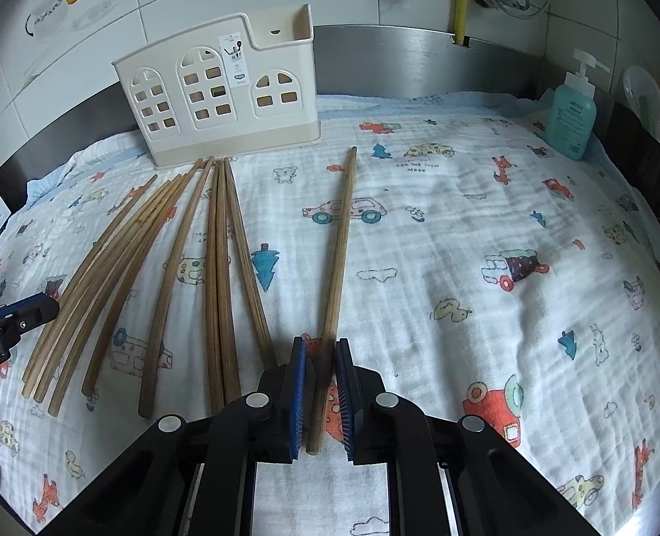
> Which is at a greater distance from the camera, pixel (216, 401) or pixel (326, 101)?
Pixel (326, 101)
> Depth of pixel (198, 354) from the viewer (centimeters)?
Approx. 13.0 centimeters
> what is distance between pixel (168, 59) and pixel (198, 354)
Report lengths in centimeters.
Approx. 24.2 centimeters
